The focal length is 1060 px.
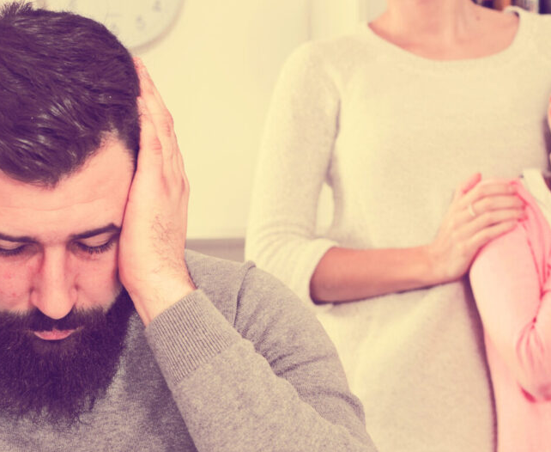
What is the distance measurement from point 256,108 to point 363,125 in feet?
4.00

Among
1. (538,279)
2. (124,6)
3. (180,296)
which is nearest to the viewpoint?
(180,296)

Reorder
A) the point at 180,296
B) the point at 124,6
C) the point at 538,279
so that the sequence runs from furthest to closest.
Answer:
1. the point at 124,6
2. the point at 538,279
3. the point at 180,296

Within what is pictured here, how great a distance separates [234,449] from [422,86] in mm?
911

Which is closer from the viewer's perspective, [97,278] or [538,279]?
[97,278]

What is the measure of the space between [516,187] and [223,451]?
795 millimetres

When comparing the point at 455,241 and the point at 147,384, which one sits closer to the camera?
the point at 147,384

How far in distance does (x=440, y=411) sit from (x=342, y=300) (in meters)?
0.22

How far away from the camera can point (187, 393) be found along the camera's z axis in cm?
95

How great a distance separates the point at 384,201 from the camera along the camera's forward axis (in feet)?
5.45

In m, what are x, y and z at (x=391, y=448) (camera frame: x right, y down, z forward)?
(0.17, 0.33, 1.58)

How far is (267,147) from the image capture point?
173 cm

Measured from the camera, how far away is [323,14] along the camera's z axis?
8.91ft

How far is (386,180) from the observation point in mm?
1661

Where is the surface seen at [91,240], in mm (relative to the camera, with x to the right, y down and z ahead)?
(-188, 14, 1077)

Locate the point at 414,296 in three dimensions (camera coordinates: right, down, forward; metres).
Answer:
(0.21, 0.11, 1.61)

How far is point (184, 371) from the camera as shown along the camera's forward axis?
3.16ft

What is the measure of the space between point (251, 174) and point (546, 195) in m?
1.36

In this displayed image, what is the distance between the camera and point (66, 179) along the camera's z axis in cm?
104

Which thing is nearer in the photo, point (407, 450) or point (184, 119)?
point (407, 450)

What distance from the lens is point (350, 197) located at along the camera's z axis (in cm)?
170

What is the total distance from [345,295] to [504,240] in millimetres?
253

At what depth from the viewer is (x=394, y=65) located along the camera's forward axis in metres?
1.72
